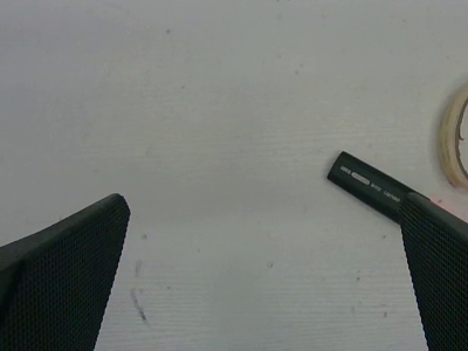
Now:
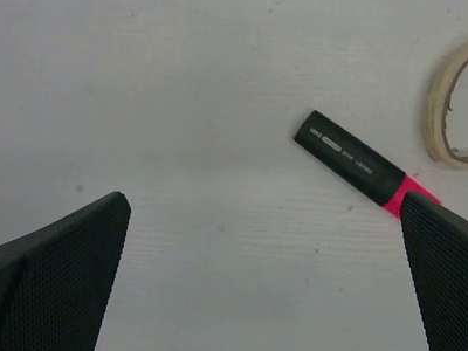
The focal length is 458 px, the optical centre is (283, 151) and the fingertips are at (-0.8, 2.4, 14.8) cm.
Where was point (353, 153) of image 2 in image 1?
[381, 185]
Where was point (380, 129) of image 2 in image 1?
[402, 163]
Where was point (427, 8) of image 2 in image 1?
[429, 57]
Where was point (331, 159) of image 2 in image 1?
[362, 193]
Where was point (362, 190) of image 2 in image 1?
[392, 218]
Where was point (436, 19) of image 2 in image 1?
[438, 65]
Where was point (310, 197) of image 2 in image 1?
[347, 229]
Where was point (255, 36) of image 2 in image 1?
[285, 94]
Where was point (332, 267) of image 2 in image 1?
[375, 293]
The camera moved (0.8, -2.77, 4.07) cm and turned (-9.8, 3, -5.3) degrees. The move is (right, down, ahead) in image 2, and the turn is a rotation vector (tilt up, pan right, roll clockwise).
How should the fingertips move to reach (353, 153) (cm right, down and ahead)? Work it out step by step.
In image 1: (381, 185)
Lens distortion: small
With the camera's turn undone = (381, 185) rotated by (9.8, -3, 5.3) degrees = (356, 114)
Parallax in y = 114 - 153 = -39 px
Pixels from centre = 114 - 151 = -37 px
Depth = (focal length * move down - pixels from centre * move ahead) / parallax = (458 * (-2.77) - (-37) * 4.07) / (-39) = (-1268.66 - (-150.59)) / (-39) = -1118.07 / (-39) = 28.7 cm
Right of the camera = (x - centre x) * depth / focal length = (353 - 283) * 28.7 / 458 = 4.4 cm
Down from the camera = (y - centre y) * depth / focal length = (153 - 151) * 28.7 / 458 = 0.1 cm
From the fingertips = (right, down, depth) - fingertips = (4.4, 0.1, 28.7) - (-0.8, 2.4, 14.8) = (5.2, -2.3, 13.9) cm
Between the fingers? no
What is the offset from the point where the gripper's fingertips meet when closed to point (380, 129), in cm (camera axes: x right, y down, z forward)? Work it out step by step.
In image 1: (402, 163)
Lens distortion: small
With the camera's turn undone = (402, 163) rotated by (9.8, -3, 5.3) degrees = (380, 94)
Parallax in y = 94 - 129 = -35 px
Pixels from centre = 94 - 151 = -57 px
Depth = (focal length * move down - pixels from centre * move ahead) / parallax = (458 * (-2.77) - (-57) * 4.07) / (-35) = (-1268.66 - (-231.99)) / (-35) = -1036.67 / (-35) = 29.6 cm
Right of the camera = (x - centre x) * depth / focal length = (380 - 283) * 29.6 / 458 = 6.3 cm
Down from the camera = (y - centre y) * depth / focal length = (129 - 151) * 29.6 / 458 = -1.4 cm
From the fingertips = (right, down, depth) - fingertips = (6.3, -1.4, 29.6) - (-0.8, 2.4, 14.8) = (7.1, -3.8, 14.8) cm
Between the fingers? no
